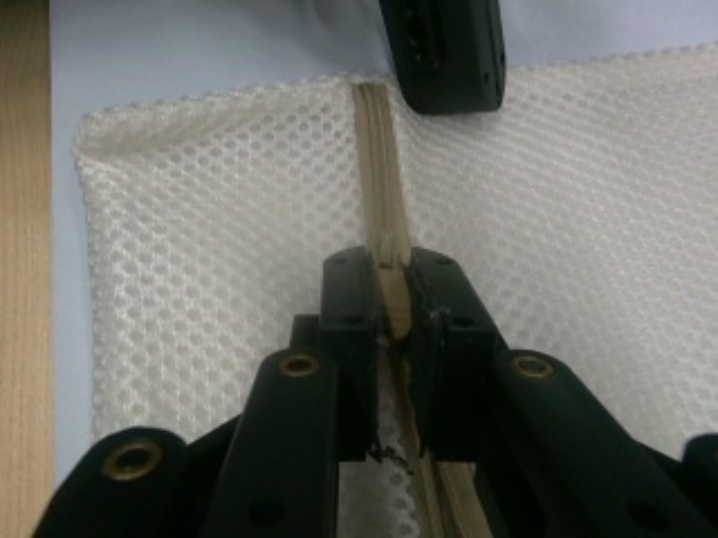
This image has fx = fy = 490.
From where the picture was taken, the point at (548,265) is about 13.1cm away.
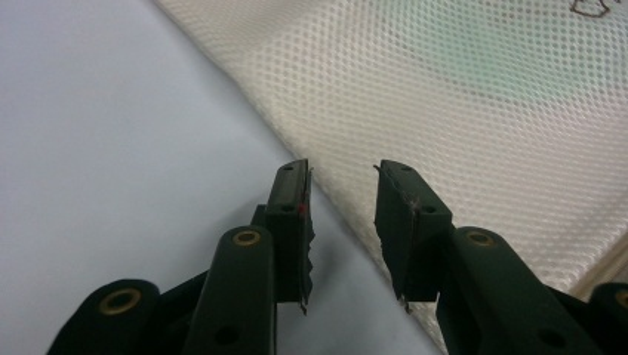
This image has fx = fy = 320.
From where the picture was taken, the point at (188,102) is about 15.8cm away.
